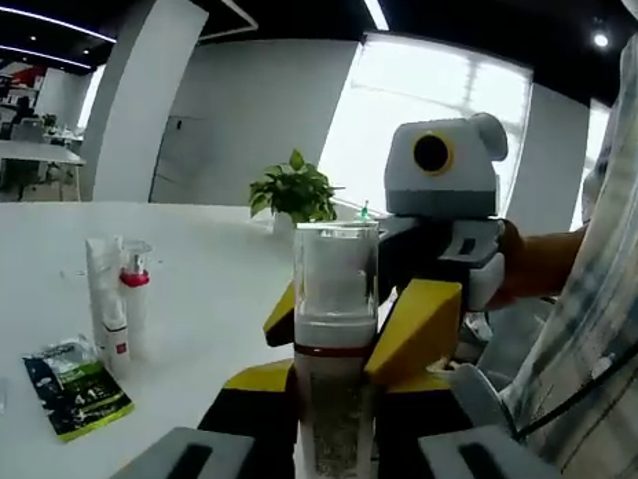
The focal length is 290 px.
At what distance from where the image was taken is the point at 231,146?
9.827 ft

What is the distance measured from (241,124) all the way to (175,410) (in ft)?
10.24

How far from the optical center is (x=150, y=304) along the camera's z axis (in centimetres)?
47.5

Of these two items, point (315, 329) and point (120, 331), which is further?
point (120, 331)

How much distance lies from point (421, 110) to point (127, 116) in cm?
274.0

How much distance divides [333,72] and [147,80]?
1.86m

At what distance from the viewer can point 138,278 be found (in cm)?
31.9

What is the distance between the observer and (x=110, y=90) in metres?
1.88

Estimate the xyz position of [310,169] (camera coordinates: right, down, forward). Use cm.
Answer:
(-4.0, -30.1, 124.0)

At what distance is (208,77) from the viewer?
3.06 m

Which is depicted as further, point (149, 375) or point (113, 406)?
point (149, 375)

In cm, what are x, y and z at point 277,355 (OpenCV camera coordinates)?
(-7.3, 20.0, 47.0)

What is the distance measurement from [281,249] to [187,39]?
8.626ft

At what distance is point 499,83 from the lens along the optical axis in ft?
6.79

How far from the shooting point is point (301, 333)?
0.09 m

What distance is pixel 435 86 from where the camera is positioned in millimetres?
2286

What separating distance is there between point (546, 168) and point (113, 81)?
4.07 meters

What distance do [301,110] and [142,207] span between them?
2.12 meters

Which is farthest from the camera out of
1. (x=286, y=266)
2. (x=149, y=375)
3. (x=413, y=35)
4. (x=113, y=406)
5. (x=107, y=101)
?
(x=413, y=35)

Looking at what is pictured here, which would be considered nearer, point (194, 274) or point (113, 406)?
point (113, 406)

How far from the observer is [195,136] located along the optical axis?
3.14 meters

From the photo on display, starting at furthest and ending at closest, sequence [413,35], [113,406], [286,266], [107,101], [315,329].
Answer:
[413,35] → [107,101] → [286,266] → [113,406] → [315,329]

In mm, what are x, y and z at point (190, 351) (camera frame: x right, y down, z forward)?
(-202, 176, 400)
